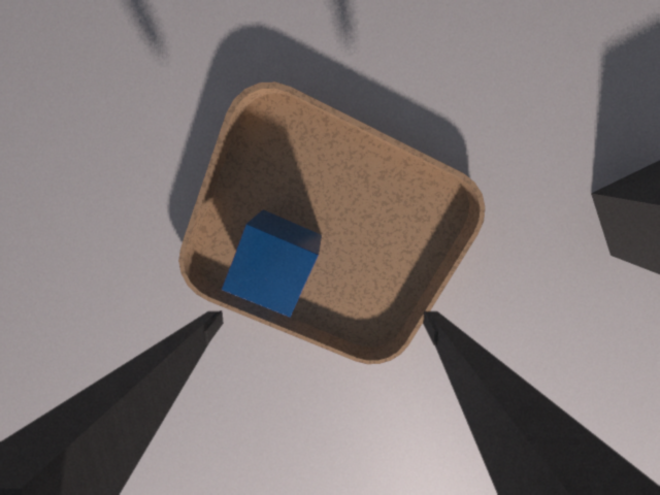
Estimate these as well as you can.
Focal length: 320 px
The depth of the tray located at (343,198) is 20.4 cm.
Between the block located at (272,262) and the tray located at (343,198), the distance is 6.4 cm.
The distance from the camera to the spot at pixel (130,322) is 23.6 cm.
The spot at pixel (299,408) and the spot at pixel (130,185) sit about 20.5 cm from each other.
In this photo, of the spot at pixel (130,185) and the block located at (272,262), the more distant one is the spot at pixel (130,185).
